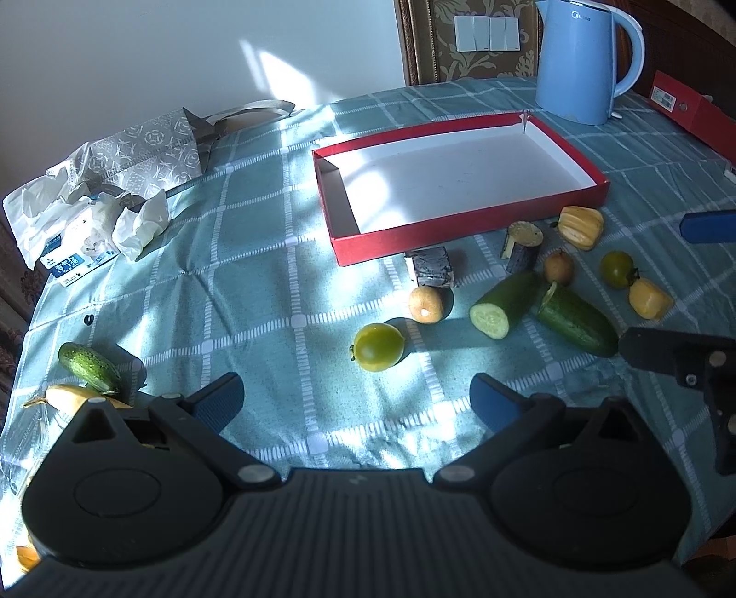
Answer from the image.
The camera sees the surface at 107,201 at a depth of 40 centimetres.
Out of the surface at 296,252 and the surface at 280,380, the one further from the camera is the surface at 296,252.
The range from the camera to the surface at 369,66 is 68 centimetres.
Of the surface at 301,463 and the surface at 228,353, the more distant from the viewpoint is the surface at 228,353.
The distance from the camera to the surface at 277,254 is 34 centimetres.
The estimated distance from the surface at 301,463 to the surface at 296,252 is 20 centimetres.
